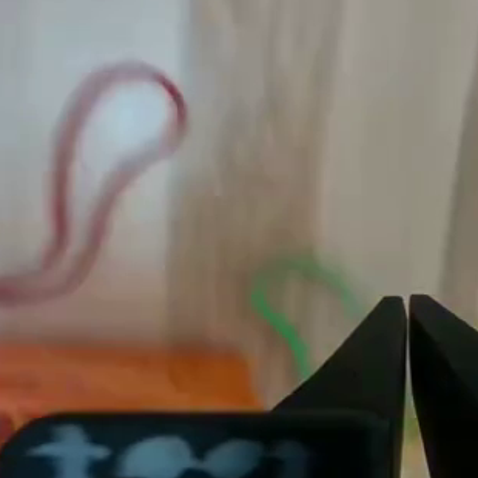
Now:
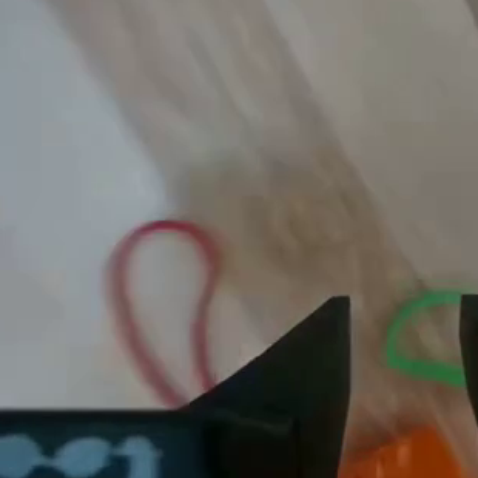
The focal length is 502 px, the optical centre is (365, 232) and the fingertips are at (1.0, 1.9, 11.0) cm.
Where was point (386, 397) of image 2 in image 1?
[231, 325]
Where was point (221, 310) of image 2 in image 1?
[150, 178]
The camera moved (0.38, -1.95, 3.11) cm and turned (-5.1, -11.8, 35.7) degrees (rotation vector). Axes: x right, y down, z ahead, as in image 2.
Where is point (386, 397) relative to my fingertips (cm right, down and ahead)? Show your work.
Match in image 1: (231, 325)
Lens distortion: small
With the camera's turn undone = (231, 325) rotated by (5.1, 11.8, -35.7) degrees = (395, 308)
Shift in y = 308 − 397 = -89 px
Pixels from centre = 308 − 232 = 76 px
Depth = (focal length × move down − pixels from centre × move ahead) / shift = (502 × (-1.95) − 76 × 3.11) / (-89) = (-978.9 − 236.36) / (-89) = -1215.26 / (-89) = 13.7 cm
Right of the camera = (x − centre x) × depth / focal length = (386 − 365) × 13.7 / 502 = 0.6 cm
Down from the camera = (y − centre y) × depth / focal length = (397 − 232) × 13.7 / 502 = 4.5 cm
From the fingertips = (right, down, depth) − fingertips = (0.6, 4.5, 13.7) − (1.0, 1.9, 11.0) = (-0.4, 2.6, 2.7) cm
Would closing now pinch that exact spot? no
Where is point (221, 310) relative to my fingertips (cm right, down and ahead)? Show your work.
Match in image 1: (150, 178)
Lens distortion: small
With the camera's turn undone = (150, 178) rotated by (5.1, 11.8, -35.7) degrees = (253, 238)
Shift in y = 238 − 310 = -72 px
Pixels from centre = 238 − 232 = 6 px
Depth = (focal length × move down − pixels from centre × move ahead) / shift = (502 × (-1.95) − 6 × 3.11) / (-72) = (-978.9 − 18.66) / (-72) = -997.56 / (-72) = 13.9 cm
Right of the camera = (x − centre x) × depth / focal length = (221 − 365) × 13.9 / 502 = -4.0 cm
Down from the camera = (y − centre y) × depth / focal length = (310 − 232) × 13.9 / 502 = 2.2 cm
From the fingertips = (right, down, depth) − fingertips = (-4.0, 2.2, 13.9) − (1.0, 1.9, 11.0) = (-5.0, 0.3, 2.9) cm
Would closing now pinch that exact spot? no
